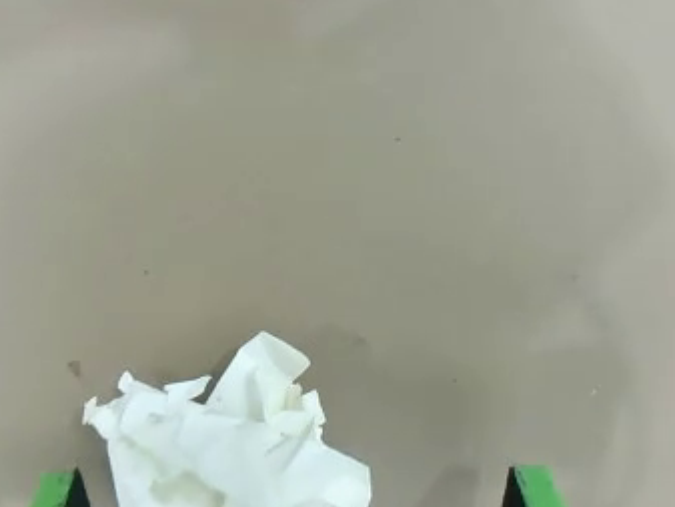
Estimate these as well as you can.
Query: What depth would a depth sensor at the camera report for point (291, 245)?
Result: Around 0.129 m.
Query: Checking: how far is the bare tan tabletop at (383, 75) from point (125, 423)?
Result: Around 0.075 m.
Query: please estimate depth for the bare tan tabletop at (383, 75)
Result: Around 0.119 m.
Query: What's the distance from my viewpoint to point (353, 407)?
Result: Around 0.143 m.
Query: Can you tell if point (143, 143) is more than 0.2 m away from the camera?
Result: No.
Query: Say the depth of point (431, 135).
Result: Around 0.124 m.
